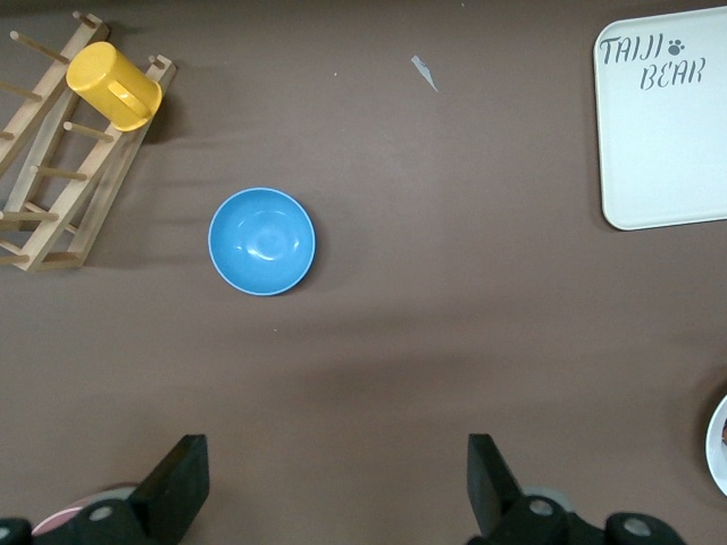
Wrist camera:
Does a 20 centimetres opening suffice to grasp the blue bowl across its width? Yes
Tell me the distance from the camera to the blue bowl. Roughly 58.9 centimetres
